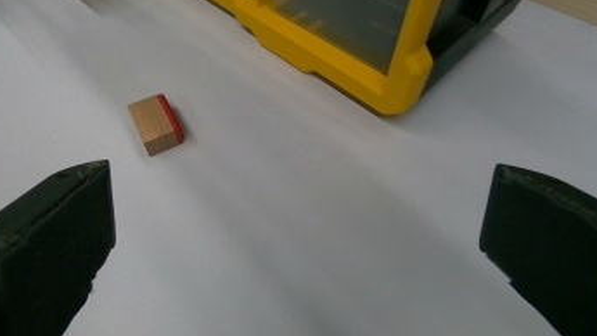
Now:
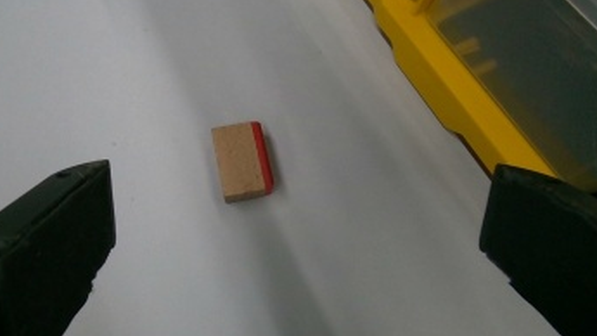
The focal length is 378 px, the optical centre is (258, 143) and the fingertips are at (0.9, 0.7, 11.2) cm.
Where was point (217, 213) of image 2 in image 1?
[144, 165]
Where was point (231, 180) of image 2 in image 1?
[147, 132]
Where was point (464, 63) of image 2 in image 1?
[301, 25]
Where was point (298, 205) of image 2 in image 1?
[208, 145]
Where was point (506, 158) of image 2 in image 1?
[351, 76]
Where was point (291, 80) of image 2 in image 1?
[185, 71]
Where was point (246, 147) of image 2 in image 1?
[155, 109]
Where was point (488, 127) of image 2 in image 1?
[329, 57]
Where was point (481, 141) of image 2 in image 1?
[330, 69]
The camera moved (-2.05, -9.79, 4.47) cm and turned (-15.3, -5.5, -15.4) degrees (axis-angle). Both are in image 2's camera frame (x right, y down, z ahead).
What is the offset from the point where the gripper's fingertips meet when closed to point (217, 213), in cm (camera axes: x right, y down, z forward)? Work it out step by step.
In image 1: (144, 165)
Lens distortion: small
Corrected for the turn = (144, 165) rotated by (15.3, 5.5, 15.4) degrees = (191, 38)
Parallax in y = 38 − 213 = -175 px
Pixels from centre = 38 − 143 = -105 px
Depth = (focal length × move down − pixels from centre × move ahead) ÷ parallax = (378 × (-9.79) − (-105) × 4.47) ÷ (-175) = (-3700.62 − (-469.35)) ÷ (-175) = -3231.27 ÷ (-175) = 18.5 cm
Right of the camera = (x − centre x) × depth ÷ focal length = (217 − 258) × 18.5 ÷ 378 = -2.0 cm
Down from the camera = (y − centre y) × depth ÷ focal length = (213 − 143) × 18.5 ÷ 378 = 3.4 cm
From the fingertips = (right, down, depth) − fingertips = (-2.0, 3.4, 18.5) − (0.9, 0.7, 11.2) = (-2.9, 2.7, 7.3) cm
Would the fingertips close on that exact spot? no
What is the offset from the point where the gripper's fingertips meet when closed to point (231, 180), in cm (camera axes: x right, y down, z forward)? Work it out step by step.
In image 1: (147, 132)
Lens distortion: small
Corrected for the turn = (147, 132) rotated by (15.3, 5.5, 15.4) degrees = (201, 4)
Parallax in y = 4 − 180 = -176 px
Pixels from centre = 4 − 143 = -139 px
Depth = (focal length × move down − pixels from centre × move ahead) ÷ parallax = (378 × (-9.79) − (-139) × 4.47) ÷ (-176) = (-3700.62 − (-621.33)) ÷ (-176) = -3079.29 ÷ (-176) = 17.5 cm
Right of the camera = (x − centre x) × depth ÷ focal length = (231 − 258) × 17.5 ÷ 378 = -1.2 cm
Down from the camera = (y − centre y) × depth ÷ focal length = (180 − 143) × 17.5 ÷ 378 = 1.7 cm
From the fingertips = (right, down, depth) − fingertips = (-1.2, 1.7, 17.5) − (0.9, 0.7, 11.2) = (-2.1, 1.0, 6.3) cm
Would the fingertips close on that exact spot? no
